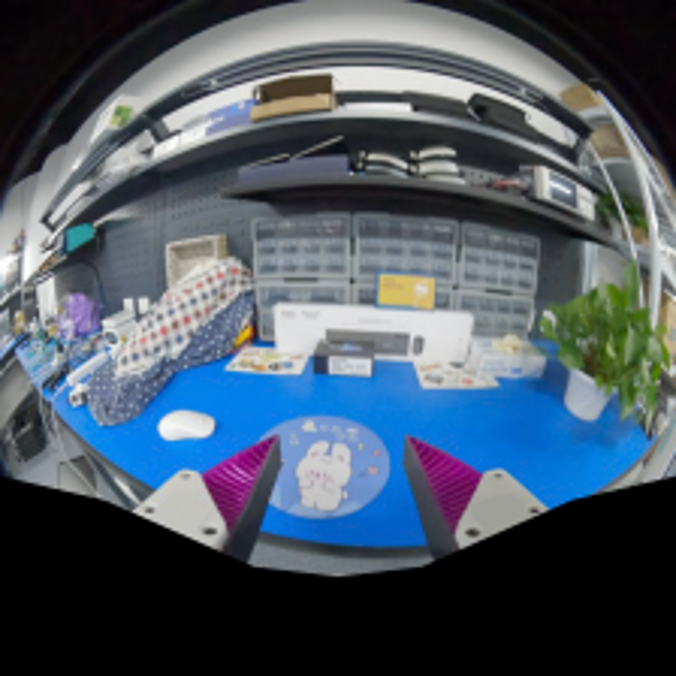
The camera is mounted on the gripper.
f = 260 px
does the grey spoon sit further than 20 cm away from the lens I don't see a grey spoon.
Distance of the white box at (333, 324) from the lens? 68.5 cm
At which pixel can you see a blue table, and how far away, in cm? (484, 430), 42.3 cm
